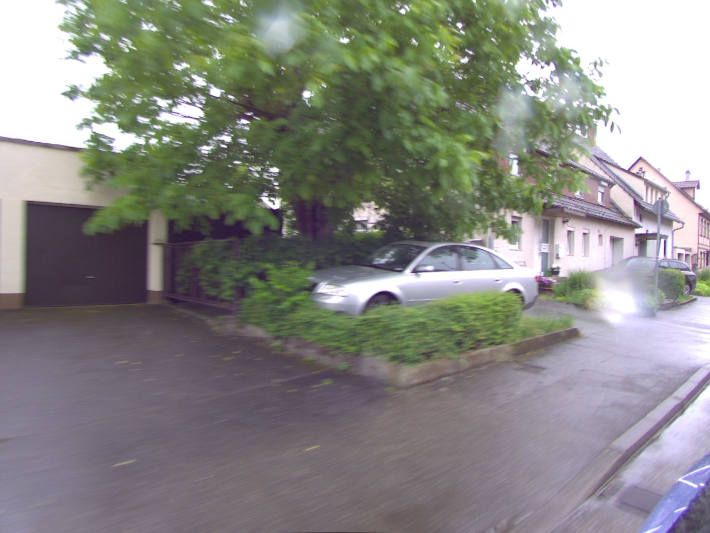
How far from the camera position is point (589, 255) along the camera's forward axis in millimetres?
18486

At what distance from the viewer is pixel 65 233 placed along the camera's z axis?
944 centimetres

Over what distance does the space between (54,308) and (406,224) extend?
7.76m

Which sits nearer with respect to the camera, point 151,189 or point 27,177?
point 151,189

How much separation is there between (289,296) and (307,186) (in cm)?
157

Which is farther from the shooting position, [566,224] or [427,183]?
[566,224]

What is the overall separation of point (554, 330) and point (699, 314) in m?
8.01

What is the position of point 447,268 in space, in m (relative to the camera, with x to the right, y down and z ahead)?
(1.51, 0.04, 7.36)

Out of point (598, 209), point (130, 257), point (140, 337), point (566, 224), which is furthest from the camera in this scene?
point (598, 209)

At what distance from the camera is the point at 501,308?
616 cm

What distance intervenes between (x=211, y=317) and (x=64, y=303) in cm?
384

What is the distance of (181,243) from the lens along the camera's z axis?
9.20m

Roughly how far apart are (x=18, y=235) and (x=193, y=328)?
4529 mm

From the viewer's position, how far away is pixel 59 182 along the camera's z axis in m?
9.16

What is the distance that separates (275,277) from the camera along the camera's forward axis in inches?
301

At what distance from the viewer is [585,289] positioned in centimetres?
1187

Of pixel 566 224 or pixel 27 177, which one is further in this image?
pixel 566 224

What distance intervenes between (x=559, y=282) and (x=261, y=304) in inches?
375

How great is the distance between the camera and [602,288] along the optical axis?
1204cm

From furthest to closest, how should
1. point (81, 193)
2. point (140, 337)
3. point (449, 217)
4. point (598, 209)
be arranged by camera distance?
1. point (598, 209)
2. point (81, 193)
3. point (449, 217)
4. point (140, 337)

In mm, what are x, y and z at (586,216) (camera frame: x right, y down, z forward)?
(9348, -1950, 18197)

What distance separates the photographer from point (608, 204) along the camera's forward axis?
21906mm

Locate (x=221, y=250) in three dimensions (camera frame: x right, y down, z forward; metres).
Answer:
(-2.30, -0.26, 7.49)
